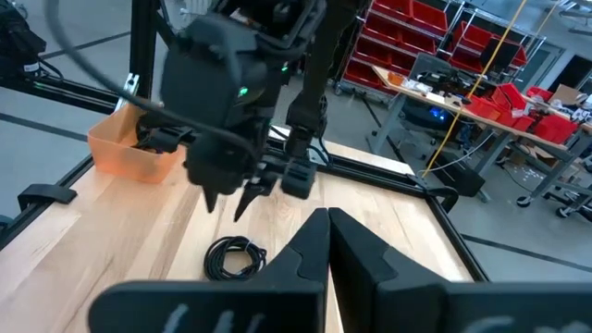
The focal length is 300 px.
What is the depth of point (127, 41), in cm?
340.0
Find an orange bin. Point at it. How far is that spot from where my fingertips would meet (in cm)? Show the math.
Where the fingertips would meet: pixel (326, 218), depth ≈ 10.9 cm
Orange bin: pixel (132, 163), depth ≈ 47.9 cm
Ahead = object depth − fingertip depth = 47.9 − 10.9 = 37.0 cm
Right of the fingertips ≈ -27.5 cm
Down from the fingertips ≈ -2.6 cm
Straight-line distance = √(ahead² + right² + down²) = √(37.0² + (-27.5)² + (-2.6)²) = 46.2 cm
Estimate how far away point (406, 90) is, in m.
2.369
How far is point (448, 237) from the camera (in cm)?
65.5
